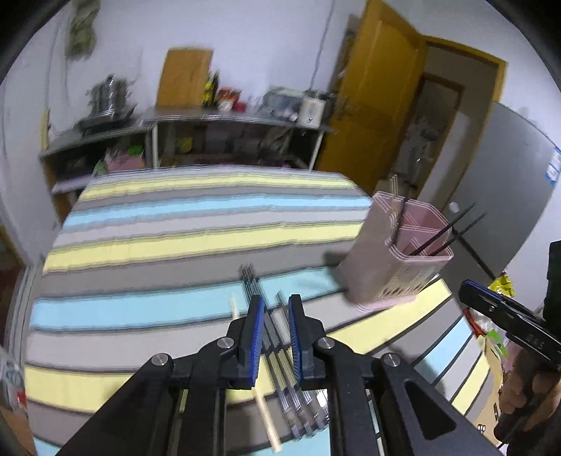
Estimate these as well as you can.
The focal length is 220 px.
**Does the gap between the lens and the yellow door located at x=372, y=102 exceed 2000 mm? Answer yes or no.**
No

**Depth of the pink divided utensil holder located at x=396, y=260 from the viewer, in millimeters? No need to be exact. Just the number.**
229

**Which is at less depth: the wooden chopstick located at x=267, y=417 or point x=376, y=121?**
wooden chopstick located at x=267, y=417

**Need depth of point x=446, y=341 from the camera. Measure in millimeters. No need to be exact. Just the number.**
266

**Depth estimate for the metal shelf located at x=228, y=119, please. Measure in millimeters. No need to be exact. Just the number.**
978

